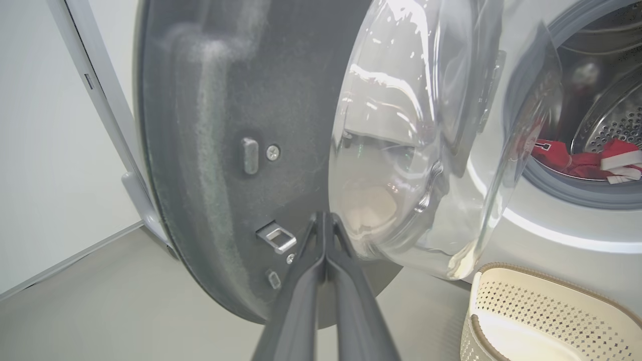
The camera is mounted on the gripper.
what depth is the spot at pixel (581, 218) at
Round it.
Its depth is about 39 centimeters.
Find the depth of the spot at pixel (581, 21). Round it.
I'd estimate 29 centimeters.
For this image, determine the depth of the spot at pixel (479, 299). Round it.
Its depth is about 47 centimeters.
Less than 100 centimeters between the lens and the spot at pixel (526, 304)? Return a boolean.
true
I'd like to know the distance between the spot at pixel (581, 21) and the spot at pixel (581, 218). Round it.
Approximately 30 centimeters.
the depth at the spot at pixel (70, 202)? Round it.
The spot at pixel (70, 202) sits about 60 centimeters away.
